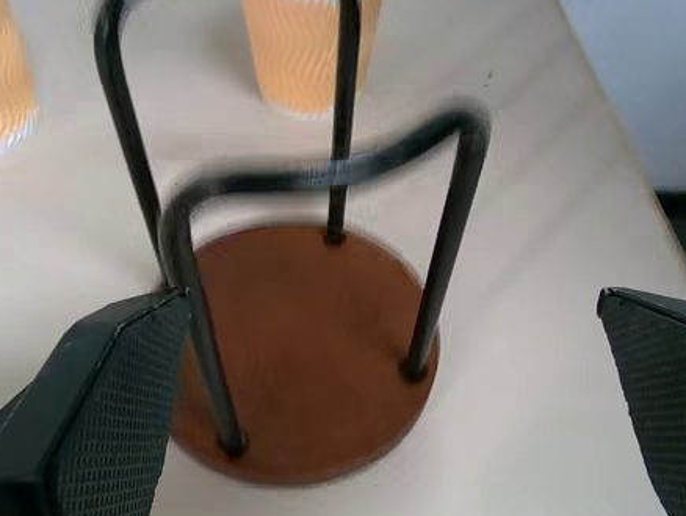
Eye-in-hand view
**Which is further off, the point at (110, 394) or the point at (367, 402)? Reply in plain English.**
Measured from the camera, the farther of the point at (110, 394) and the point at (367, 402) is the point at (367, 402).

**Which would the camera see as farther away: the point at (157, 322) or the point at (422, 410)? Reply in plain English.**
Out of the point at (157, 322) and the point at (422, 410), the one further from the camera is the point at (422, 410).

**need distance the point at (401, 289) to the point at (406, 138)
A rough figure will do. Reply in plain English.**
The point at (406, 138) lies at a distance from the point at (401, 289) of about 5 inches.

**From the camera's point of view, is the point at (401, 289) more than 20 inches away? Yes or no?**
No.

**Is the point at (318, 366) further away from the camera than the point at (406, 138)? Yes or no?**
Yes.

